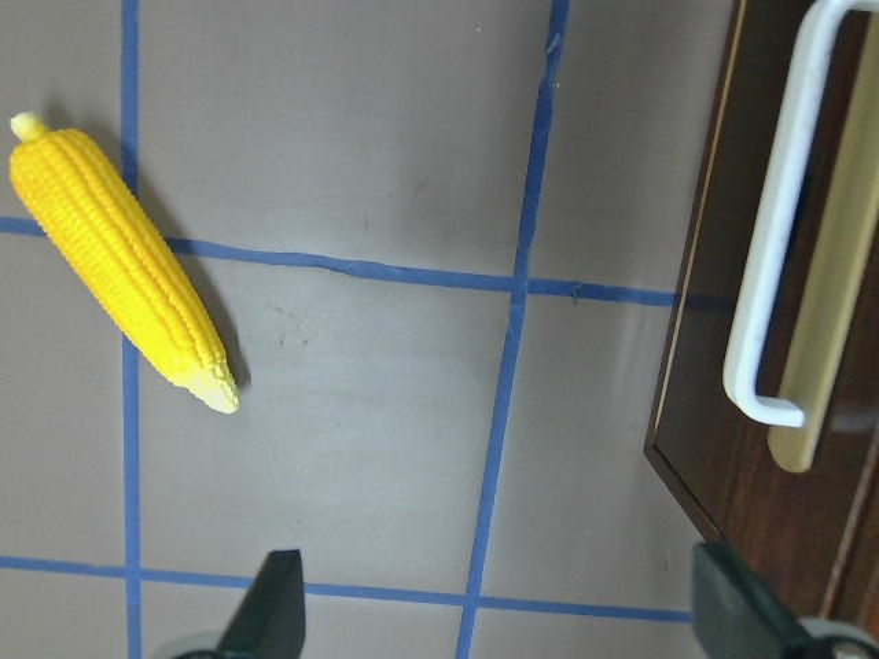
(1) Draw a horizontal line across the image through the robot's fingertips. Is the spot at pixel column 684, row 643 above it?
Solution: No
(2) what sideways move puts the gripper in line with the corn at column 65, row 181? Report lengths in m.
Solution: Left: 0.213 metres
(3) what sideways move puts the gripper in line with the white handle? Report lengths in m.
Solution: Right: 0.120 metres
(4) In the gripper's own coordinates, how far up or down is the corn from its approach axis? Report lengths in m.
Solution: Up: 0.116 metres
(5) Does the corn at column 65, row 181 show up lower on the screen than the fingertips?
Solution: No
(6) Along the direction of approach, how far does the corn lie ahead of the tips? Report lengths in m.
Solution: 0.187 metres
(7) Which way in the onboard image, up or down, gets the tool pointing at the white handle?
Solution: Up
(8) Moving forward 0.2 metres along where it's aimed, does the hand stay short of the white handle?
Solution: No
